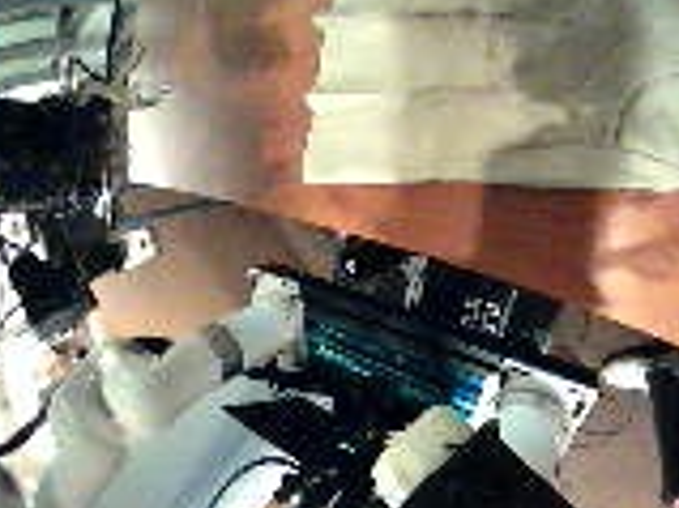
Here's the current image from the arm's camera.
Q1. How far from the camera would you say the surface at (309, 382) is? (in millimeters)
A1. It's 597 mm away.

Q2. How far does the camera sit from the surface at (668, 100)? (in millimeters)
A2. Close to 149 mm.

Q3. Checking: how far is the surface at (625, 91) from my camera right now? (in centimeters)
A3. About 16.9 cm.

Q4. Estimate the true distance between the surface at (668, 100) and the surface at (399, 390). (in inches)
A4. Close to 19.3 in.

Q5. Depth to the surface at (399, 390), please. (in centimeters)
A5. About 47.1 cm from the camera.

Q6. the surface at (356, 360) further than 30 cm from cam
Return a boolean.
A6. true

